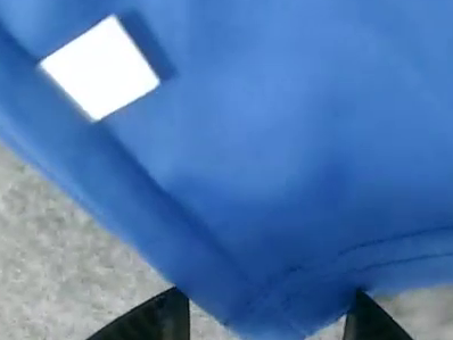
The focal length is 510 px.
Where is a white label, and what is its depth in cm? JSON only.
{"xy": [99, 68], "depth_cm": 10.4}
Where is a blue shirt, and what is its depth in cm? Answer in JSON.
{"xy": [302, 116], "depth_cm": 10.2}
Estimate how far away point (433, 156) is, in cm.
10.2
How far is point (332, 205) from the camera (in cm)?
11.4
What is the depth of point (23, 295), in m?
0.153
